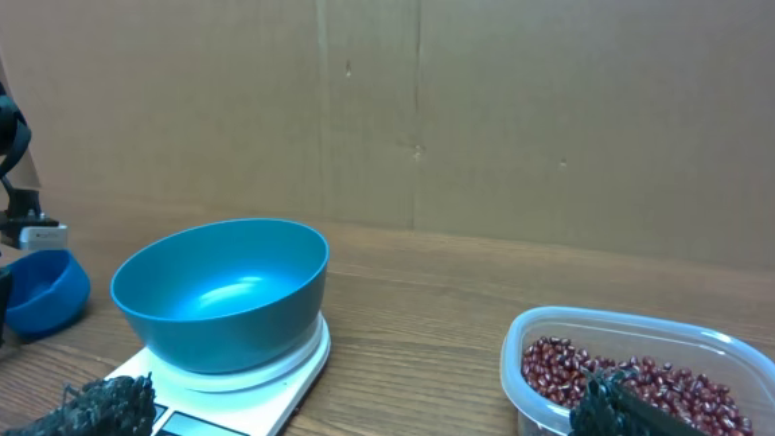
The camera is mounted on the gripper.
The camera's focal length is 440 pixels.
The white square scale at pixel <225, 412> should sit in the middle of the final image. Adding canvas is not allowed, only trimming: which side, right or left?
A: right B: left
A: right
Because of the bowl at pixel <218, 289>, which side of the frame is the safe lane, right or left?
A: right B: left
A: right
